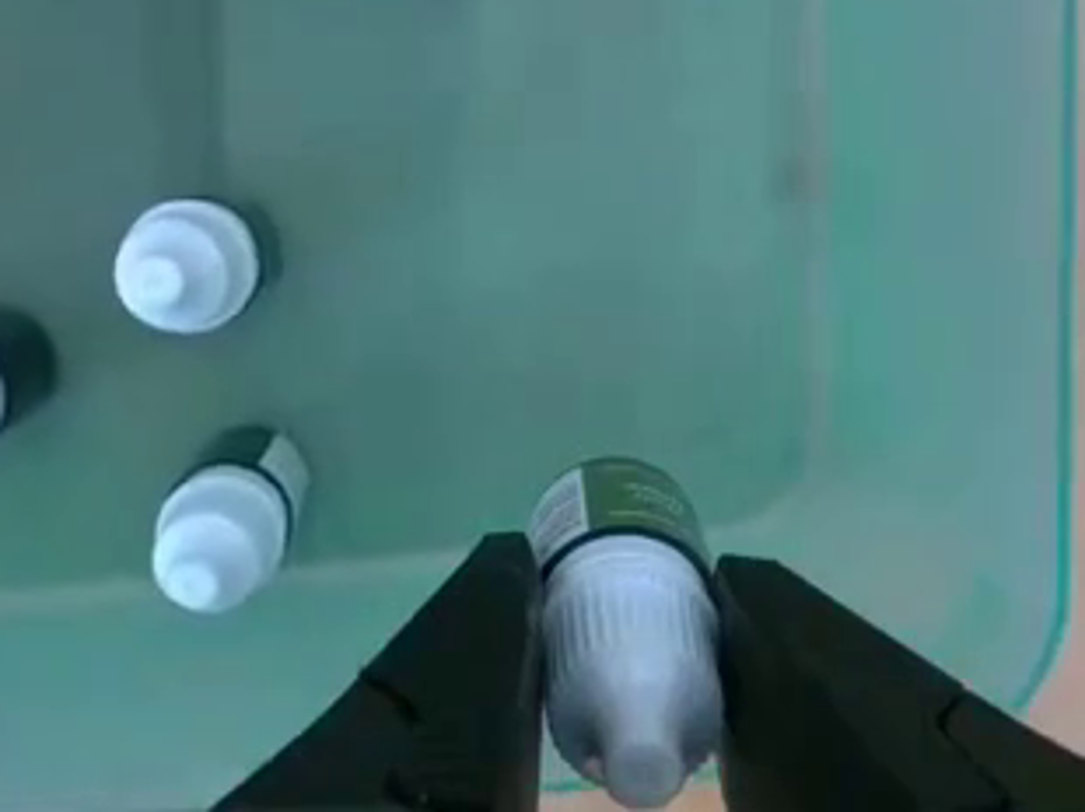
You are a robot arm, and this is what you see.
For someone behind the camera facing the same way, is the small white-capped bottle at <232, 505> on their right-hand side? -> no
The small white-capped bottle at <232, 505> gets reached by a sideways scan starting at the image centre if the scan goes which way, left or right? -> left
